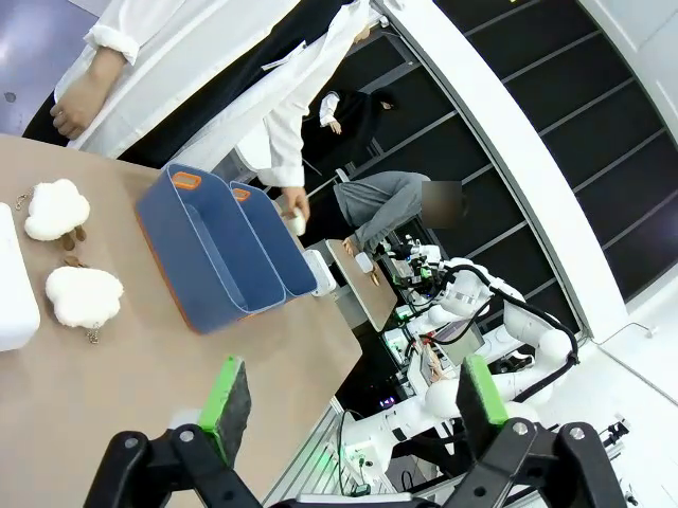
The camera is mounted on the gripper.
Q1. For this image, determine the depth of the point at (x=523, y=450).
(1) 0.080 metres (2) 0.034 metres (3) 0.123 metres (4) 0.052 metres
A1. (1) 0.080 metres

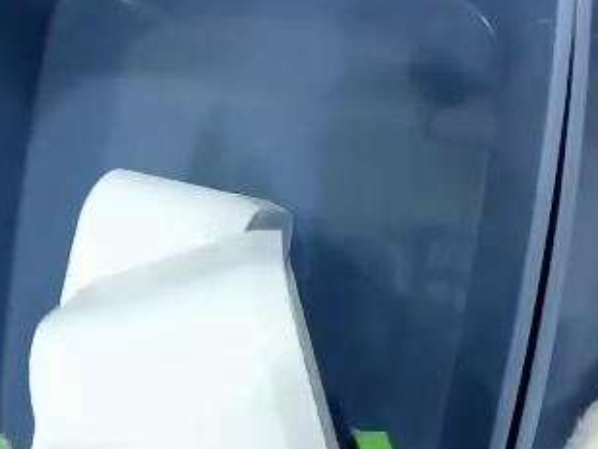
Q2. For this image, determine the depth of the point at (x=182, y=173).
(1) 0.258 metres (2) 0.178 metres
A2. (1) 0.258 metres

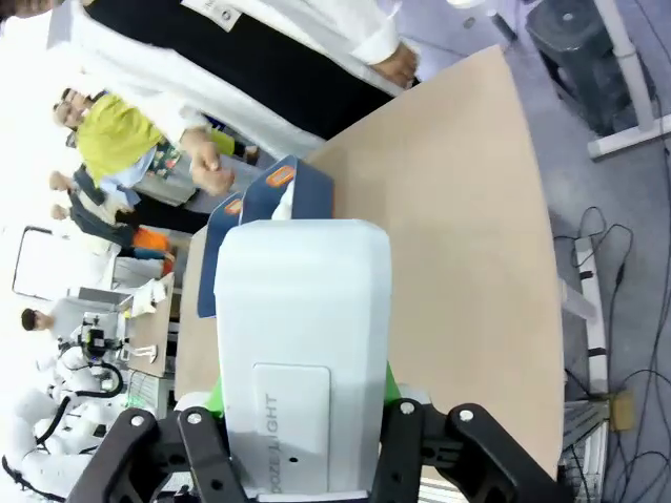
Q3. For this image, determine the depth of the point at (x=496, y=186).
(1) 1.452 metres (2) 0.981 metres (3) 0.663 metres (4) 0.448 metres
A3. (4) 0.448 metres

